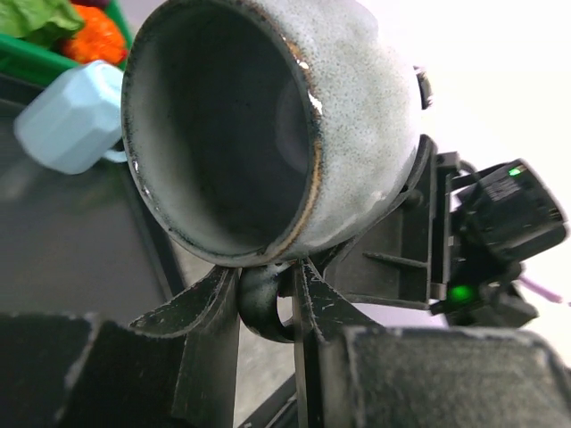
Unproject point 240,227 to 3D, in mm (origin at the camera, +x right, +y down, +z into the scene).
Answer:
(-16, 4, 131)

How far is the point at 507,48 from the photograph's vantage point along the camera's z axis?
2.146 feet

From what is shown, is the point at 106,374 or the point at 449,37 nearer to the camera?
the point at 106,374

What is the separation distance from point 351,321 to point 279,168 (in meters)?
0.08

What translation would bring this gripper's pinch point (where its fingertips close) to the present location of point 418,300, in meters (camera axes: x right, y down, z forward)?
(0.074, 0.025, 0.026)

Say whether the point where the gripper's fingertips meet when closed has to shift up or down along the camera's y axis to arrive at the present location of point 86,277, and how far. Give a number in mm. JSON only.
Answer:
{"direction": "down", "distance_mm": 44}

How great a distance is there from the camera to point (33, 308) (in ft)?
0.97

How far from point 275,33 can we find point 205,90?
0.183 ft

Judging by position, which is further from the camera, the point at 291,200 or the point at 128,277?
the point at 128,277

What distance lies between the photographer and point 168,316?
0.266ft

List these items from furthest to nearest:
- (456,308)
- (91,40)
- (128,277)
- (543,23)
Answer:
(543,23) > (91,40) > (128,277) > (456,308)

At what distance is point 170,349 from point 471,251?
0.30 metres

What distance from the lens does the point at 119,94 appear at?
35.0 centimetres

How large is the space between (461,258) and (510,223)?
5.1 centimetres

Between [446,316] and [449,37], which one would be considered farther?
[449,37]

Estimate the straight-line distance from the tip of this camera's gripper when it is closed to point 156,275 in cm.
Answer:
32.1

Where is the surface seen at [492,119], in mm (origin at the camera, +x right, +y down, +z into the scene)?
(401, -186, 667)

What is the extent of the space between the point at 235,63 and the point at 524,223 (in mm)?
225

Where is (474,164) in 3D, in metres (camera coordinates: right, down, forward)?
(0.373, -0.102, 0.681)

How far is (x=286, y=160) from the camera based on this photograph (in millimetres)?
145

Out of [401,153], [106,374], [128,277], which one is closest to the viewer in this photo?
[106,374]

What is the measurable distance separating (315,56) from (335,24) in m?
0.01

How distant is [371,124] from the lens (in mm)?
92

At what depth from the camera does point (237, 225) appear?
13.2cm

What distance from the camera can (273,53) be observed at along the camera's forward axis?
12.2 centimetres

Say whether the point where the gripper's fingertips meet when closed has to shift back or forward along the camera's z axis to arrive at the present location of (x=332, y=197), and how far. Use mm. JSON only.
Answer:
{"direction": "back", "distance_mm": 57}

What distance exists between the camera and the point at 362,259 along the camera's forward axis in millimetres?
159
